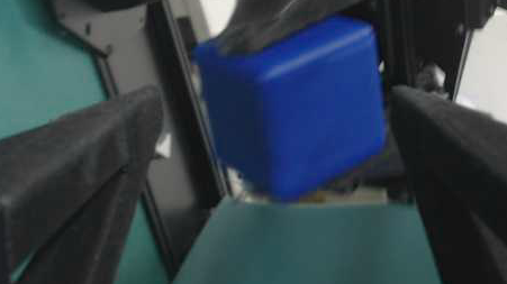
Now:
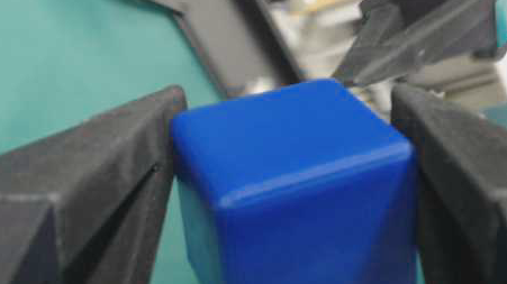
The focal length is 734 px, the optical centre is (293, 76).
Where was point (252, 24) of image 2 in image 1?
[169, 79]
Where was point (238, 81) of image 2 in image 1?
hidden
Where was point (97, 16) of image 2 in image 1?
[21, 41]
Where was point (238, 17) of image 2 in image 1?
[157, 69]
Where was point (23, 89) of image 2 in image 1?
out of view
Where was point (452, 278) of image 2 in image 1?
on the gripper
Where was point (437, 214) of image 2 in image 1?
on the gripper
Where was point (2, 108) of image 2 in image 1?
out of view
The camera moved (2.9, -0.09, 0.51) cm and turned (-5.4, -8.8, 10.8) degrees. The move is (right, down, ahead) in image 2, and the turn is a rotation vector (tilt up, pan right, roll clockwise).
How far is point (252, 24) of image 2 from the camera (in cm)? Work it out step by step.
Match in image 1: (169, 79)
Lens distortion: small
Without the rotation = (169, 79) rotated by (5.4, 8.8, -10.8) degrees = (278, 23)
Parallax in x = 278 − 252 = 26 px
Pixels from centre = 278 − 293 = -15 px
Depth = (focal length × move right − pixels from centre × move ahead) ÷ parallax = (734 × 2.9 − (-15) × 0.51) ÷ 26 = (2128.6 − (-7.65)) ÷ 26 = 2136.25 ÷ 26 = 82.2 cm
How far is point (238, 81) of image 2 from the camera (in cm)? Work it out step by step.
Match in image 1: hidden, so can't triangulate
Depth ≈ 77.0 cm
